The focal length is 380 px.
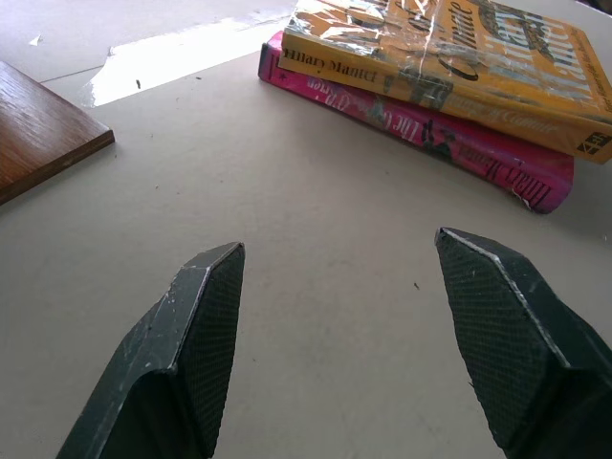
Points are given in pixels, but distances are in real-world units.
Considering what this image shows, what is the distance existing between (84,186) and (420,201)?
0.17m

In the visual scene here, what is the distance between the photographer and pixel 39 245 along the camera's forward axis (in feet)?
0.48

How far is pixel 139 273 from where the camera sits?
14.9 centimetres

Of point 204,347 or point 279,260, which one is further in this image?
point 279,260

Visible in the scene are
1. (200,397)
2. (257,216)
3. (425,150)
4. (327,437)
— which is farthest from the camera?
(425,150)

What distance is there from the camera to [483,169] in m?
0.23

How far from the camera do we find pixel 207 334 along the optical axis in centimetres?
7.0

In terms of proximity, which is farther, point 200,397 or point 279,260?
point 279,260

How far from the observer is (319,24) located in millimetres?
213

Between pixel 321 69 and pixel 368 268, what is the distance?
0.380 feet

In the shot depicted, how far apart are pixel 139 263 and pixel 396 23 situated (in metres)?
0.20

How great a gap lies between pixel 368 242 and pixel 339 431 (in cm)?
8.8

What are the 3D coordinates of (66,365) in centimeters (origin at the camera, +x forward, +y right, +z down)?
(12.2, -7.8, 4.4)

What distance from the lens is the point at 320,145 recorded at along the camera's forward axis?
22.1cm

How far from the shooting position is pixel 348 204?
0.20m

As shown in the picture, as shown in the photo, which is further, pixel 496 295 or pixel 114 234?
pixel 114 234

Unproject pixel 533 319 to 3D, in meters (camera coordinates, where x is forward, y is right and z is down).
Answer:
(0.062, 0.038, 0.015)

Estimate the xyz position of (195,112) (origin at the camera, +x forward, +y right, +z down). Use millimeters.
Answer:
(210, -62, -66)

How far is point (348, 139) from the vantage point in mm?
231

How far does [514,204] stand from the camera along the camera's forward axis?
0.784 ft

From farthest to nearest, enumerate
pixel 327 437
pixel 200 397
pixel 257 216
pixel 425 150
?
pixel 425 150
pixel 257 216
pixel 327 437
pixel 200 397

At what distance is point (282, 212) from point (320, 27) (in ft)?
0.36

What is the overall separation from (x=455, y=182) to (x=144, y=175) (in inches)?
7.06
